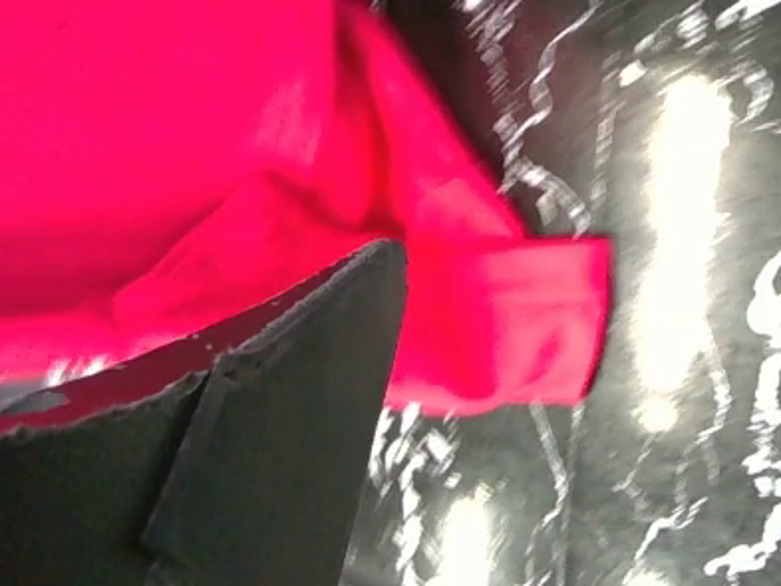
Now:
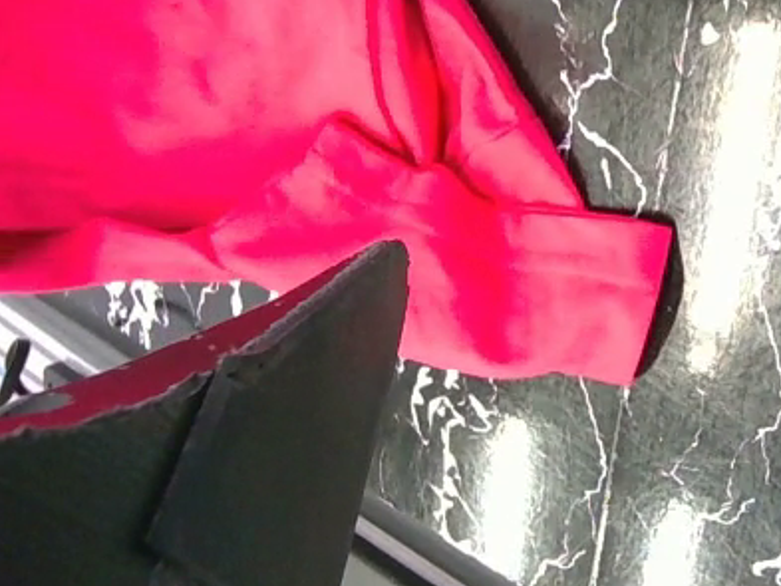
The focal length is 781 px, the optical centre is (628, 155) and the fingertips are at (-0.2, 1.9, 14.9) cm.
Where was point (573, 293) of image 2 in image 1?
[528, 318]
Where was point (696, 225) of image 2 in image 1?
[630, 247]
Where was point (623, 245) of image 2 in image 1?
[572, 265]
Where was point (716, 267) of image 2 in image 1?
[652, 283]
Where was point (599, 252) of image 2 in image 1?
[549, 275]
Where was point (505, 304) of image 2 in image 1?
[463, 339]
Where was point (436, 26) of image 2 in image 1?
[377, 84]
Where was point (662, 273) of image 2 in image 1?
[607, 290]
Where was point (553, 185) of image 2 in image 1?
[496, 224]
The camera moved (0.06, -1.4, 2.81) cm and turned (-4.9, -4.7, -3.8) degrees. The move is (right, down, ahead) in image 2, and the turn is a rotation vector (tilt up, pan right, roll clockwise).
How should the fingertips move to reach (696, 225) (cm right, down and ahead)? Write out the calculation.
In image 1: (630, 247)
Lens distortion: small
With the camera's turn undone = (630, 247) rotated by (4.9, 4.7, 3.8) degrees = (690, 182)
Parallax in y = 182 - 225 = -43 px
Pixels from centre = 182 - 155 = 27 px
Depth = (focal length * move down - pixels from centre * move ahead) / parallax = (781 * (-1.4) - 27 * 2.81) / (-43) = (-1093.4 - 75.87) / (-43) = -1169.27 / (-43) = 27.2 cm
Right of the camera = (x - centre x) * depth / focal length = (696 - 628) * 27.2 / 781 = 2.4 cm
Down from the camera = (y - centre y) * depth / focal length = (225 - 155) * 27.2 / 781 = 2.4 cm
Offset = (right, down, depth) - fingertips = (2.4, 2.4, 27.2) - (-0.2, 1.9, 14.9) = (2.6, 0.5, 12.3) cm
Would the fingertips close on that exact spot? no
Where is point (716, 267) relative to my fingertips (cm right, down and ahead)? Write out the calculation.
In image 1: (652, 283)
Lens distortion: small
With the camera's turn undone = (652, 283) rotated by (4.9, 4.7, 3.8) degrees = (710, 219)
Parallax in y = 219 - 267 = -48 px
Pixels from centre = 219 - 155 = 64 px
Depth = (focal length * move down - pixels from centre * move ahead) / parallax = (781 * (-1.4) - 64 * 2.81) / (-48) = (-1093.4 - 179.84) / (-48) = -1273.24 / (-48) = 26.5 cm
Right of the camera = (x - centre x) * depth / focal length = (716 - 628) * 26.5 / 781 = 3.0 cm
Down from the camera = (y - centre y) * depth / focal length = (267 - 155) * 26.5 / 781 = 3.8 cm
Offset = (right, down, depth) - fingertips = (3.0, 3.8, 26.5) - (-0.2, 1.9, 14.9) = (3.2, 1.9, 11.6) cm
Would the fingertips close on that exact spot? no
